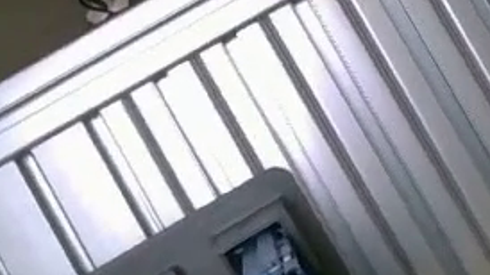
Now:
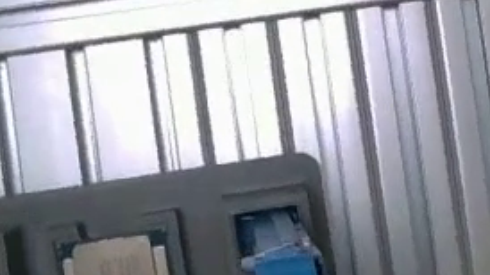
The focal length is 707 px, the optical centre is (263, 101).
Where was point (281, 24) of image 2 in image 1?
[205, 55]
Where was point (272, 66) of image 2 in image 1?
[212, 98]
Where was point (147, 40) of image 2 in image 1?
[87, 119]
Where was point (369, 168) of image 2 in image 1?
[339, 158]
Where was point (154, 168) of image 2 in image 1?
[140, 236]
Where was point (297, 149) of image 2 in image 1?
[265, 166]
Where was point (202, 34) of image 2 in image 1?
[136, 94]
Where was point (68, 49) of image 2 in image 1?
[17, 157]
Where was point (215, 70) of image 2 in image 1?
[160, 123]
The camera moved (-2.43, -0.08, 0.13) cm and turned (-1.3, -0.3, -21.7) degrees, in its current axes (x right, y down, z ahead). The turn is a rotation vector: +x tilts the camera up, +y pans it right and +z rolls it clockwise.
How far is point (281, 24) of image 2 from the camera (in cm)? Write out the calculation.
Same point in image 1: (205, 55)
Lens distortion: small
Corrected for the turn = (205, 55) rotated by (1.3, 0.3, 21.7) degrees = (233, 22)
Parallax in x = 233 - 281 = -48 px
Pixels from centre = 233 - 263 = -30 px
Depth = (focal length * move right - pixels from centre * move ahead) / parallax = (707 * (-2.43) - (-30) * 0.13) / (-48) = (-1718.01 - (-3.9)) / (-48) = -1714.11 / (-48) = 35.7 cm
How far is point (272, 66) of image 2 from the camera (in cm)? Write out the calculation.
Same point in image 1: (212, 98)
Lens distortion: small
Corrected for the turn = (212, 98) rotated by (1.3, 0.3, 21.7) degrees = (223, 64)
Parallax in x = 223 - 272 = -49 px
Pixels from centre = 223 - 263 = -40 px
Depth = (focal length * move right - pixels from centre * move ahead) / parallax = (707 * (-2.43) - (-40) * 0.13) / (-49) = (-1718.01 - (-5.2)) / (-49) = -1712.81 / (-49) = 35.0 cm
